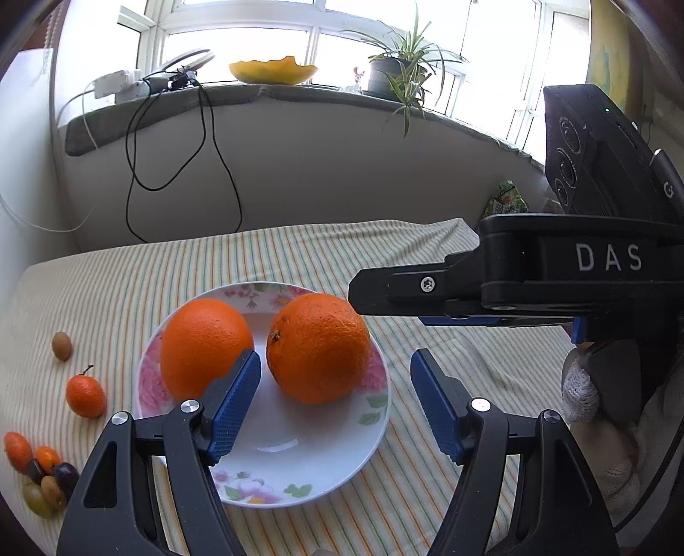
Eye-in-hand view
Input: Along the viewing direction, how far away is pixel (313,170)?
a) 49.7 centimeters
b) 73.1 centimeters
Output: a)
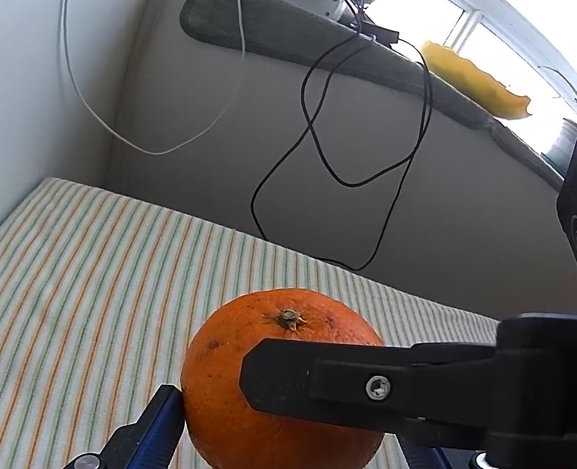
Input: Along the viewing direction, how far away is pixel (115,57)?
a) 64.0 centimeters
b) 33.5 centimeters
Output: b)
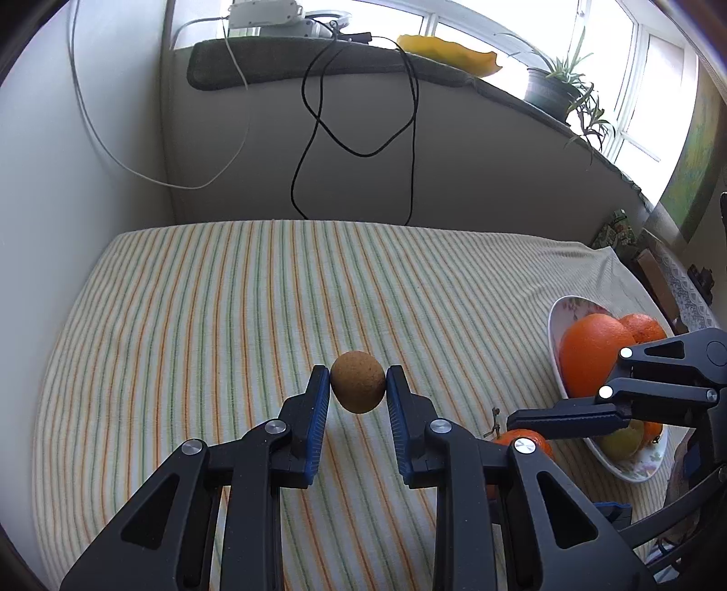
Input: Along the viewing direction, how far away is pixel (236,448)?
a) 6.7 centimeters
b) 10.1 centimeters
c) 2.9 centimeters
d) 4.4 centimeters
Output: a)
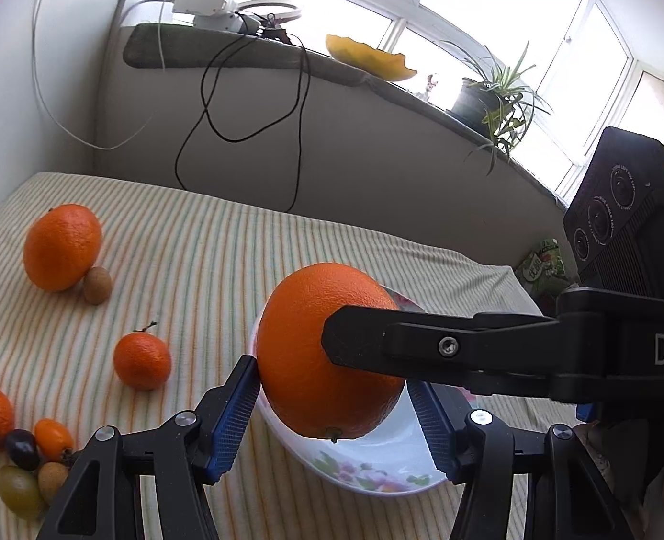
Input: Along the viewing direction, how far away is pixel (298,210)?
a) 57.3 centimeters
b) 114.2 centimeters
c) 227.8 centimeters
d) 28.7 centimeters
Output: a)
